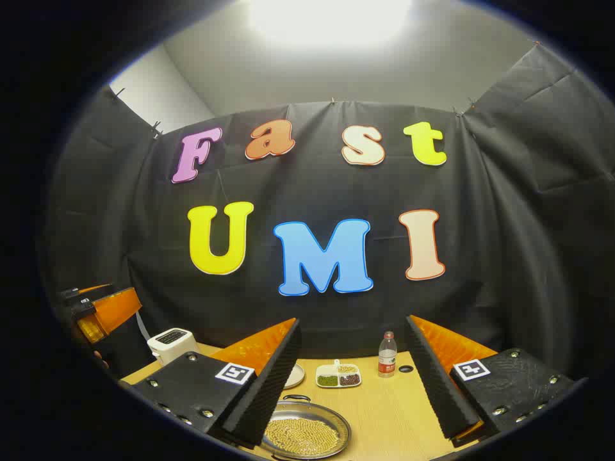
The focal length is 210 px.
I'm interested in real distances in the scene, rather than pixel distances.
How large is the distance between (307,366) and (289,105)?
52.25 inches

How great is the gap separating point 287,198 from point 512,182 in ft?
2.927

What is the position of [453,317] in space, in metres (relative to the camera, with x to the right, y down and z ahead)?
(0.588, 0.419, 0.625)

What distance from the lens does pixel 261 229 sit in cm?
78.4

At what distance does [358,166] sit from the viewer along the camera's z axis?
2.458ft

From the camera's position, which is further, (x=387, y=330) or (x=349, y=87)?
(x=349, y=87)

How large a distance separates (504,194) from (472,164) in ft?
0.704

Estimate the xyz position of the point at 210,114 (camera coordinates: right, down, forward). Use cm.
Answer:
(-109.2, -133.8, 165.1)

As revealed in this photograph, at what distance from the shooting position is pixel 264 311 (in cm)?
75.1

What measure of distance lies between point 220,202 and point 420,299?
0.928m

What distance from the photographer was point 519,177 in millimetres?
419

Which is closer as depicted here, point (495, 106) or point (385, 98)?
point (495, 106)

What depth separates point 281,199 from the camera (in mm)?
780

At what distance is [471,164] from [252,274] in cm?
105.3

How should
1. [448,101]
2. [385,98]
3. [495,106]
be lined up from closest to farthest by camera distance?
[495,106] → [448,101] → [385,98]

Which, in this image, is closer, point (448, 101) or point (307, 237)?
point (307, 237)

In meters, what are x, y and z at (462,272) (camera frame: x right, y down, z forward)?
(0.615, 0.194, 0.641)

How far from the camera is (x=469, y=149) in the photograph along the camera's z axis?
0.634 meters

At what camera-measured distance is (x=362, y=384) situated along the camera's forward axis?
1.616ft

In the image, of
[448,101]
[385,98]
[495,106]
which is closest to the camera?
[495,106]

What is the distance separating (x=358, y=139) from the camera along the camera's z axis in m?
0.762

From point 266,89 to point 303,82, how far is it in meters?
0.353

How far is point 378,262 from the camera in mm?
706
